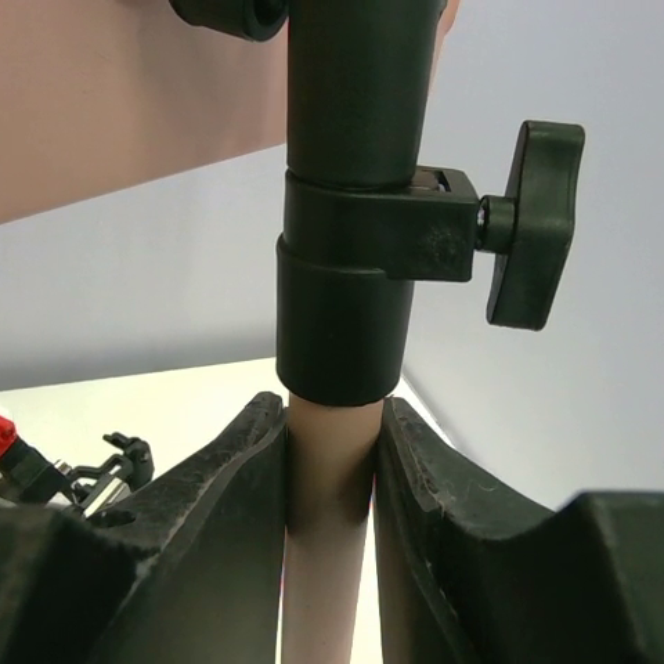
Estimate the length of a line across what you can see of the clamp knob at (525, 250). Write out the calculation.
Physical size: about 3.3 cm
Opposite edges: (517, 327), (541, 122)
Size in the image = sqrt((541 - 517)^2 + (327 - 122)^2) = 206 px
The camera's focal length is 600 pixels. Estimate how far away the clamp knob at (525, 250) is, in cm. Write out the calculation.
Depth = focal length * physical size / size in the image = 600 * 3.3 / 206 = 9.6 cm
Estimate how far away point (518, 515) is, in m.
0.074
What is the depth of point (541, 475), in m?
0.667
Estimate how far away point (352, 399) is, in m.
0.105
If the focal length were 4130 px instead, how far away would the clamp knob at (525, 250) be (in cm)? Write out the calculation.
Depth = focal length * physical size / size in the image = 4130 * 3.3 / 206 = 66.2 cm
